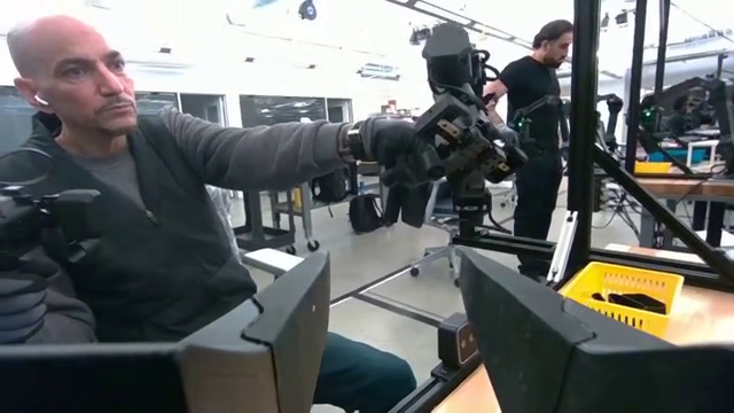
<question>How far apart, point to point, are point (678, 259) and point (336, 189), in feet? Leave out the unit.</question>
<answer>12.0</answer>
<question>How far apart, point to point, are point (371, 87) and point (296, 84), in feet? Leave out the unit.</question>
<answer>3.6</answer>
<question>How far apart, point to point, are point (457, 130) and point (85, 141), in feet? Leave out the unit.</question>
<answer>1.9</answer>
